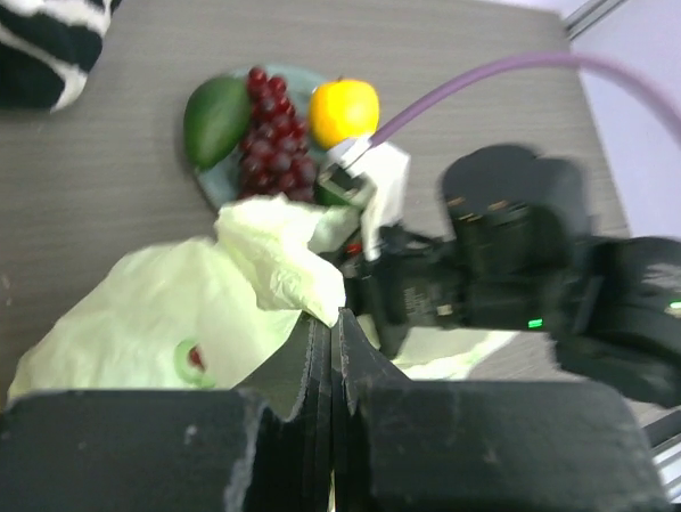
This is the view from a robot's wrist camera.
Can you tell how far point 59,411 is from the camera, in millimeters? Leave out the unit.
33
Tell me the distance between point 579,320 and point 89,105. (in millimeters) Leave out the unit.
459
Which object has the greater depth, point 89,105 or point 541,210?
point 89,105
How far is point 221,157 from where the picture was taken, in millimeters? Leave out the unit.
425
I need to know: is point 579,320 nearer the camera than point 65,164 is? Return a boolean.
True
